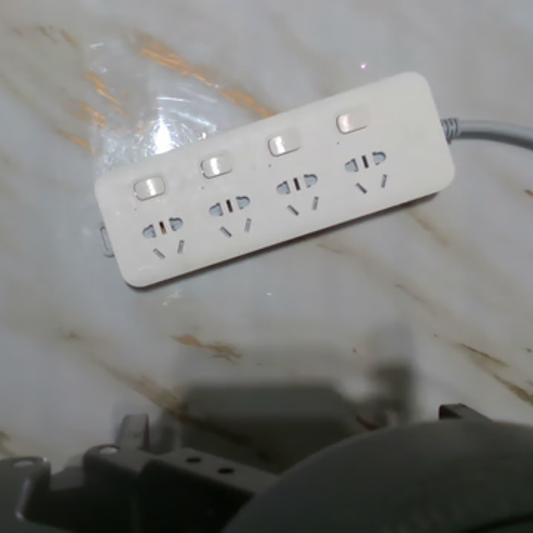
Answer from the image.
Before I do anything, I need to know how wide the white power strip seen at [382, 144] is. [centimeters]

Around 7.1 cm.

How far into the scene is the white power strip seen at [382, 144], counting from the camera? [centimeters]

Around 39.6 cm.

